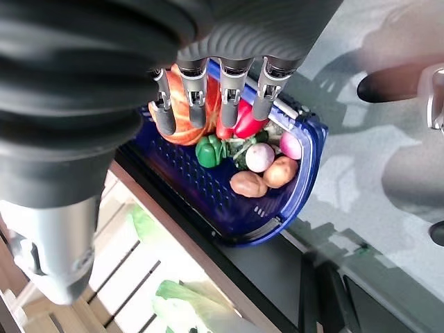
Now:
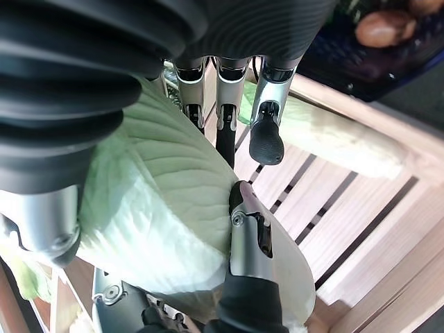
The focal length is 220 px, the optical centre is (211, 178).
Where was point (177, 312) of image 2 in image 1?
out of view
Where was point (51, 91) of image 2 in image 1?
on the gripper
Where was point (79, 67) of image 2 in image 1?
on the gripper
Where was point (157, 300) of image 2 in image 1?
out of view
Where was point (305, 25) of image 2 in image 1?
on the gripper
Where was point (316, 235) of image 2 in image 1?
out of view
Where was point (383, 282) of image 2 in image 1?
out of view
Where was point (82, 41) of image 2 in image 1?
on the gripper
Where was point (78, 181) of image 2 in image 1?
on the gripper
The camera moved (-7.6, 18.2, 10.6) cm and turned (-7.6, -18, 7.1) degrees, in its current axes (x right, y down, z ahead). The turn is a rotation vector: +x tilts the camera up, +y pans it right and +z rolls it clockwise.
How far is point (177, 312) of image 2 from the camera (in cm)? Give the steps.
In image 1: out of view, so can't triangulate
Depth ≈ 9.6 cm
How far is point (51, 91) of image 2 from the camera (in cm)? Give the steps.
In image 1: it moves with the camera, so can't triangulate
Depth ≈ 4.5 cm
